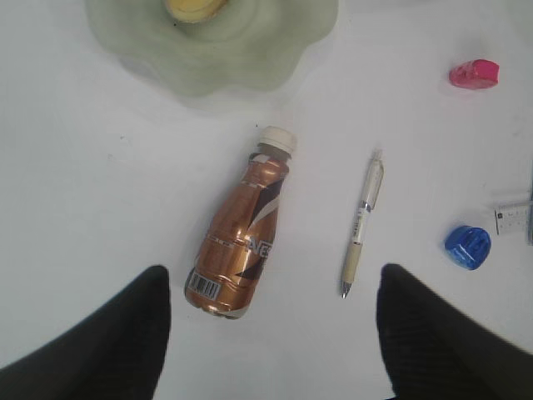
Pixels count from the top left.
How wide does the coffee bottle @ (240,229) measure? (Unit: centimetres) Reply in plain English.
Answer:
The real width of the coffee bottle @ (240,229) is roughly 5.4 cm.
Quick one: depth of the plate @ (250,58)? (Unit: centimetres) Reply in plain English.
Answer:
In this image, the depth of the plate @ (250,58) is roughly 38.5 cm.
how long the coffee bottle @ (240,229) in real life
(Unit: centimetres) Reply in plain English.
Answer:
The true length of the coffee bottle @ (240,229), not its pixel size, is 16.3 cm.
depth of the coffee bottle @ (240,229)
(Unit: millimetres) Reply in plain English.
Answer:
From where the picture was taken, the coffee bottle @ (240,229) is about 333 mm away.
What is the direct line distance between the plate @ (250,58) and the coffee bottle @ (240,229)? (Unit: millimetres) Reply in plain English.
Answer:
Measured in 3D, the distance from the plate @ (250,58) to the coffee bottle @ (240,229) is 163 mm.
